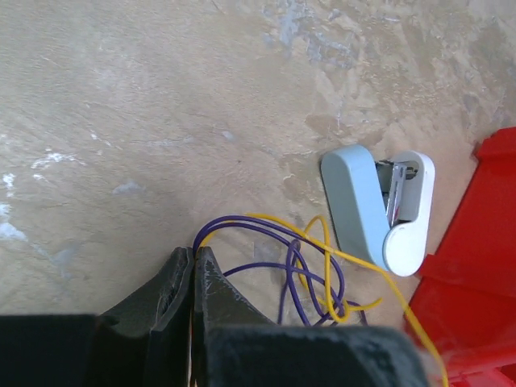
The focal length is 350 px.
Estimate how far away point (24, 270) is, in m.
0.13
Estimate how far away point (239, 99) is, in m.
0.16
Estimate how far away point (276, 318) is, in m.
0.17
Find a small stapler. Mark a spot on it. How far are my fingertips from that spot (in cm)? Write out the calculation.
Where the fingertips would meet: at (195, 255), depth ≈ 14.8 cm
Small stapler: at (380, 191), depth ≈ 16.6 cm
Ahead = object depth - fingertip depth = 16.6 - 14.8 = 1.8 cm
Right of the fingertips ≈ 8.8 cm
Down from the fingertips ≈ -2.8 cm
Total distance = √(ahead² + right² + down²) = √(1.8² + 8.8² + (-2.8)²) = 9.4 cm
